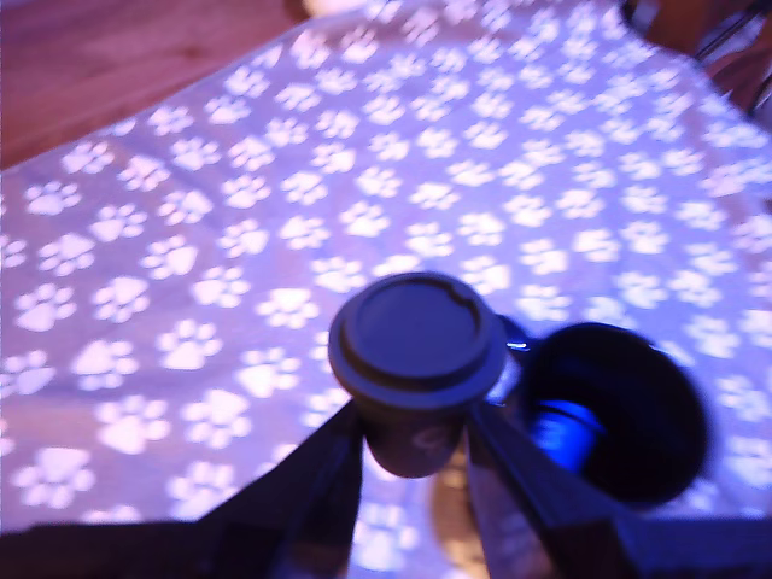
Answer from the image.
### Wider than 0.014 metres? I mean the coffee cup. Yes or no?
Yes

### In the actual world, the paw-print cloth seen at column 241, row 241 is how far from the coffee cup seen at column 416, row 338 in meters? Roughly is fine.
0.28

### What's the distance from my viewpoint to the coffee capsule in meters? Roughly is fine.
0.27

